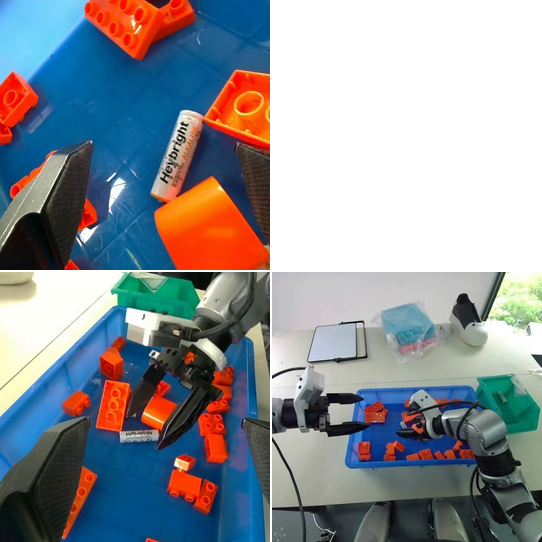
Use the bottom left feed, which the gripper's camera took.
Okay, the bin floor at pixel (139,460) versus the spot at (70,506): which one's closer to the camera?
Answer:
spot at (70,506)
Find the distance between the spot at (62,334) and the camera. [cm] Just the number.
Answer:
40.6
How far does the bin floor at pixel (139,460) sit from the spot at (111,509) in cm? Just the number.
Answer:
5.8
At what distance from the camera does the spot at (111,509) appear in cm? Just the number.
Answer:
21.1
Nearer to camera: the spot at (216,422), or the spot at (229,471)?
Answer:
spot at (229,471)
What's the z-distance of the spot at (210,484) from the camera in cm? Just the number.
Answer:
21.5
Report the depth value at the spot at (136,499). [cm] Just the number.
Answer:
21.8
